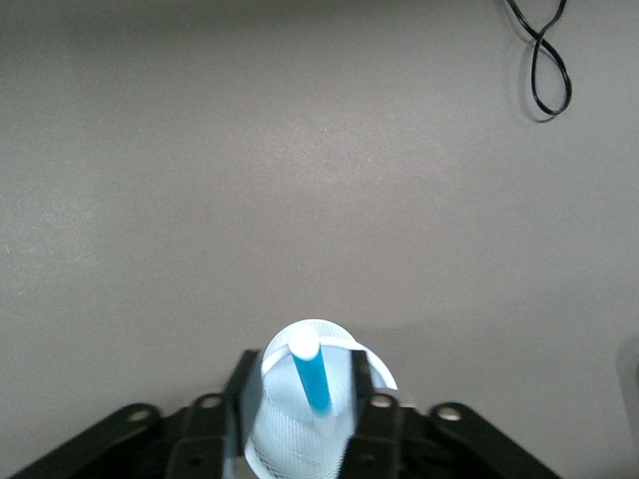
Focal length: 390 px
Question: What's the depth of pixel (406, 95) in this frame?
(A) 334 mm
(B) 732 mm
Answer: (A) 334 mm

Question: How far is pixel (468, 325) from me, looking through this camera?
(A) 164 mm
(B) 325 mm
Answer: (B) 325 mm

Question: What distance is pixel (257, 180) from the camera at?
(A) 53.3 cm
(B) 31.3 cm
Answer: (B) 31.3 cm

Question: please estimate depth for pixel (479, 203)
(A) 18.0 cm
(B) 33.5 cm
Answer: (B) 33.5 cm

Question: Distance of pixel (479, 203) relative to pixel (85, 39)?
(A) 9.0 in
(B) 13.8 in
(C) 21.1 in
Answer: (B) 13.8 in

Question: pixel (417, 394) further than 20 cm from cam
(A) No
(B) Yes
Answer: (B) Yes

